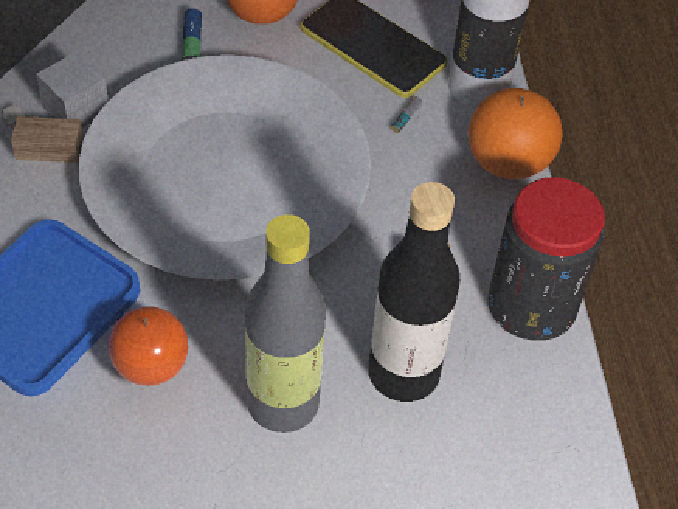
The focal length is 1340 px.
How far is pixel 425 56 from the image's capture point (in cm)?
133.6

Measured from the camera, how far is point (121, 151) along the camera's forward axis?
1.244 metres

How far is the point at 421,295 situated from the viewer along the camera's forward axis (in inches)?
39.25

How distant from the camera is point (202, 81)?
4.245 feet

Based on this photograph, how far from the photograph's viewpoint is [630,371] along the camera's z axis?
73.44 inches

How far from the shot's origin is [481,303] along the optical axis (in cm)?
117.7

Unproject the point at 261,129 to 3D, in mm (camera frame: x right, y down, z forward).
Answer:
(-74, -119, 1276)

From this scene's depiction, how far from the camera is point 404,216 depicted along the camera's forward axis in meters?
1.228

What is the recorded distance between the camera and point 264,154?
1.259 metres
